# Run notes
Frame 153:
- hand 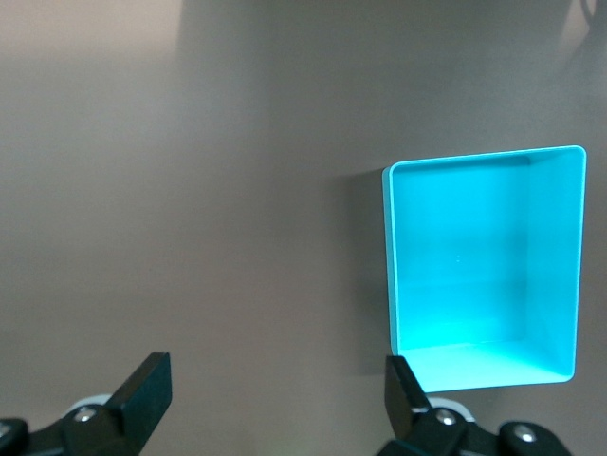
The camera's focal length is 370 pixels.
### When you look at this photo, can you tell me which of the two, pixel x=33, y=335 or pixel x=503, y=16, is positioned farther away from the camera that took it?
pixel x=33, y=335

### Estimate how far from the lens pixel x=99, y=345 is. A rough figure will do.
0.61 meters

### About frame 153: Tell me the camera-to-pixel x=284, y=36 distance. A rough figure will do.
0.52 meters

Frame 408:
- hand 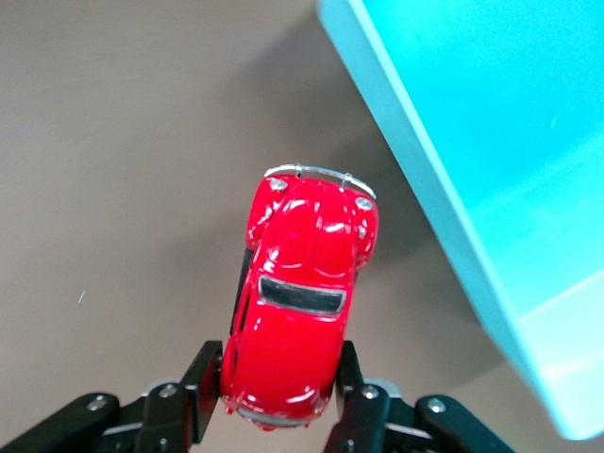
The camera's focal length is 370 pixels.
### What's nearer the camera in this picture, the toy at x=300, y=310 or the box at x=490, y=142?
the toy

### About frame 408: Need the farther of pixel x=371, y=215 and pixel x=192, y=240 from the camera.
pixel x=192, y=240

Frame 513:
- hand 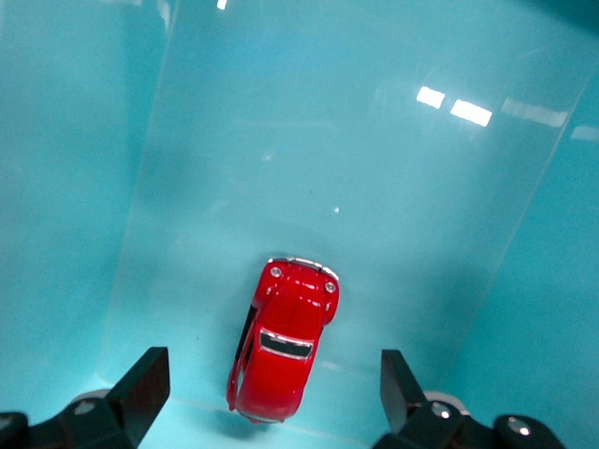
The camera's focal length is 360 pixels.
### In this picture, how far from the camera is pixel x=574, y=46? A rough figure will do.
0.19 meters

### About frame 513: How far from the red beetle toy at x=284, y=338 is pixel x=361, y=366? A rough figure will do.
0.07 meters

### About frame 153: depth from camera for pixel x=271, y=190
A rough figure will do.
0.56 meters

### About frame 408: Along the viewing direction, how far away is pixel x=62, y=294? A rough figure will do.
0.28 meters

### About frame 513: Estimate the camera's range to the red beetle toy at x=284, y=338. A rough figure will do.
0.19 meters

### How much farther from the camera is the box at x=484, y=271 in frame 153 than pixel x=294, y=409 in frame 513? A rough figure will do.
0.38 meters

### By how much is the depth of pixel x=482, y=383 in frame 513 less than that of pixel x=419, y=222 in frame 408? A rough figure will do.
0.07 meters

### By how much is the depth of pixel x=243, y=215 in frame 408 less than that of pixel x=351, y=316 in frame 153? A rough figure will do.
0.33 meters

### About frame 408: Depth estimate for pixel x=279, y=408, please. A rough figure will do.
0.12 meters

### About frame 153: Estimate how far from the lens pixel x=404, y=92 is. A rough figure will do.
0.53 meters

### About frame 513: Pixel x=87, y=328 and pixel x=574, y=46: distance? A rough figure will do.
0.30 meters

